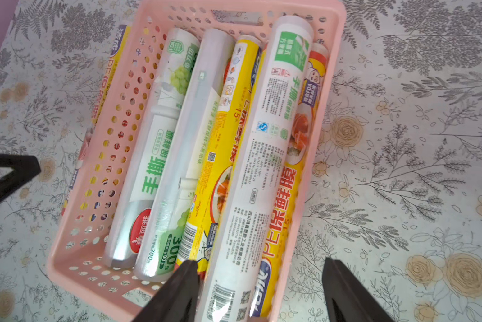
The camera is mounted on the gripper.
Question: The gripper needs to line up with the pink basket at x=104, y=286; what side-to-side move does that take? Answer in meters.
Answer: 0.168 metres to the left

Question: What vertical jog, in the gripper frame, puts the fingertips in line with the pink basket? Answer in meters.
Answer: 0.131 metres down

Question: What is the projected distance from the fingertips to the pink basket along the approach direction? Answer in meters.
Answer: 0.079 metres

